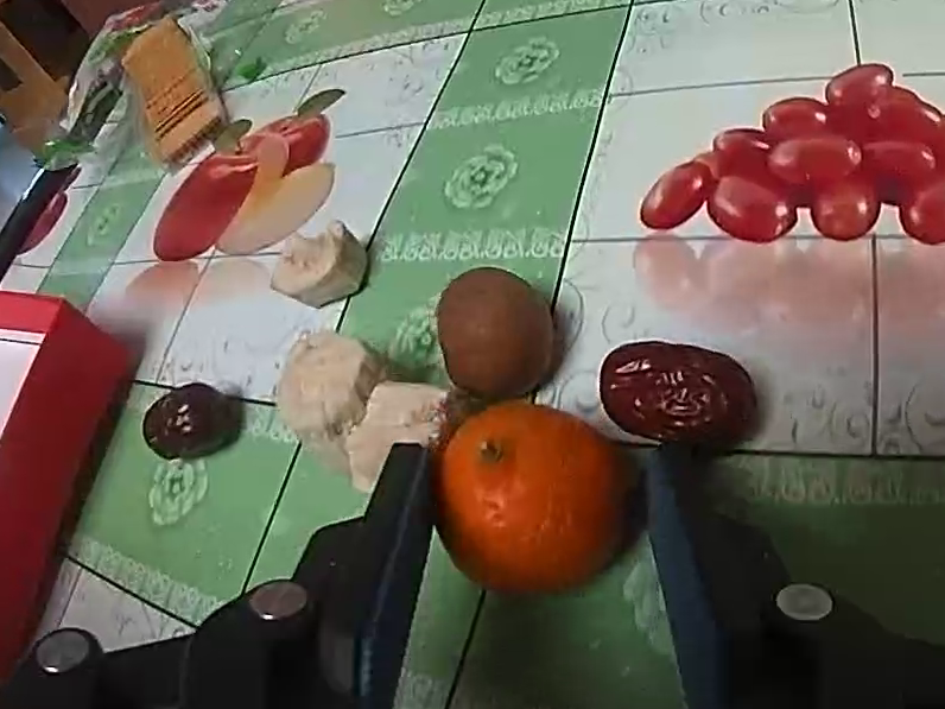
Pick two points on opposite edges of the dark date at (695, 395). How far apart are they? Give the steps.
Physical size ≈ 2.8 cm
Endpoints: (599, 383), (756, 403)
Apparent size = sqrt((756 - 599)^2 + (403 - 383)^2) = 158 px
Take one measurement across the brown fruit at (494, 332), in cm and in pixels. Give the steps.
Physical size ≈ 2.2 cm
Endpoints: (441, 346), (551, 318)
Apparent size = sqrt((551 - 441)^2 + (346 - 318)^2) = 114 px
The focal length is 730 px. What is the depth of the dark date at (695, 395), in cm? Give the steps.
Distance = focal length * physical size / apparent size = 730 * 2.8 / 158 = 12.9 cm
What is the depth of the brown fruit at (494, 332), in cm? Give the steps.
Distance = focal length * physical size / apparent size = 730 * 2.2 / 114 = 14.1 cm
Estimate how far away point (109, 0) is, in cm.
131.2
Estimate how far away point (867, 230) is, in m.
0.138
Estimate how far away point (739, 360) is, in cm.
13.4
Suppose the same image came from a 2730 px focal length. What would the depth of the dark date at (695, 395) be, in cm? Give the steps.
Distance = focal length * physical size / apparent size = 2730 * 2.8 / 158 = 48.4 cm
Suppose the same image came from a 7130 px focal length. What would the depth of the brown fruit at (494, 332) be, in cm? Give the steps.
Distance = focal length * physical size / apparent size = 7130 * 2.2 / 114 = 137.6 cm
